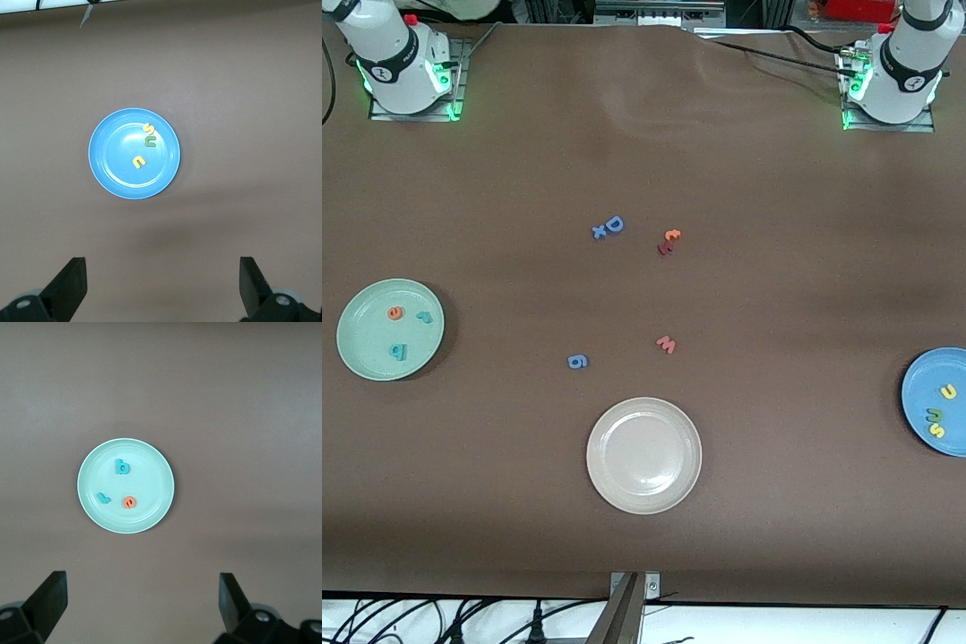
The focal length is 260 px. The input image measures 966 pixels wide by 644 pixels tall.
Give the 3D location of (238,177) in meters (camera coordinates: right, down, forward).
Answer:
(0.175, 0.039, 0.576)

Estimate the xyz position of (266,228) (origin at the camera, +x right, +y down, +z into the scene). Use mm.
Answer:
(241, 157, 578)

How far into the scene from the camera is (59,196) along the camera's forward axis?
611 mm

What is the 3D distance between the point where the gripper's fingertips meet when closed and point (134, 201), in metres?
0.439

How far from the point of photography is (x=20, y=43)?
0.599m

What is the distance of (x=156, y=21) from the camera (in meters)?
0.572

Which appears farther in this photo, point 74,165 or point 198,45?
point 74,165

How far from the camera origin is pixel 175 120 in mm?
580

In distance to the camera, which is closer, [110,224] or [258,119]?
[258,119]

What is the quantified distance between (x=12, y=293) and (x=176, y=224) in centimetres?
42.1

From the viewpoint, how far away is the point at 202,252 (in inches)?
23.33

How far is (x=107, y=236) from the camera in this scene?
0.608m

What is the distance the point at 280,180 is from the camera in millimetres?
569

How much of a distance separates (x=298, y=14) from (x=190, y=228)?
0.532m

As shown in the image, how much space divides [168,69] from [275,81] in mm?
239

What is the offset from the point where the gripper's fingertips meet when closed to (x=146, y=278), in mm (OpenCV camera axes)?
(-35, 211, 442)

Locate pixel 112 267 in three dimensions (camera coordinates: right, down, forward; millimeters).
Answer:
(-111, 248, 611)

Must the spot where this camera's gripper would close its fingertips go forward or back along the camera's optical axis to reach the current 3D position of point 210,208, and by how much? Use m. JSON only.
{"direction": "forward", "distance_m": 0.421}

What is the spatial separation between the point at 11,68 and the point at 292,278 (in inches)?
31.51

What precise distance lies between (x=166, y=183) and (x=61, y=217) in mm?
257

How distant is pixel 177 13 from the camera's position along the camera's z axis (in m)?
0.567

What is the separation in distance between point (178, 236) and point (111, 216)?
0.161 m

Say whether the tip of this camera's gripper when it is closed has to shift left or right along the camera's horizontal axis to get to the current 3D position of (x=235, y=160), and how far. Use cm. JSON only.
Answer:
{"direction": "right", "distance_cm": 16.6}

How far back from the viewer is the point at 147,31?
575 mm
